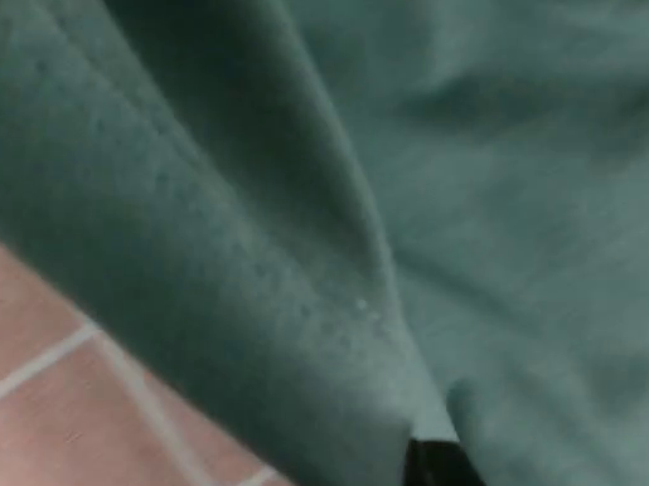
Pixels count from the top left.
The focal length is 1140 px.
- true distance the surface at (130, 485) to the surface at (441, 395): 3 inches
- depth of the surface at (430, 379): 10 inches
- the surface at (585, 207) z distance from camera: 10 inches
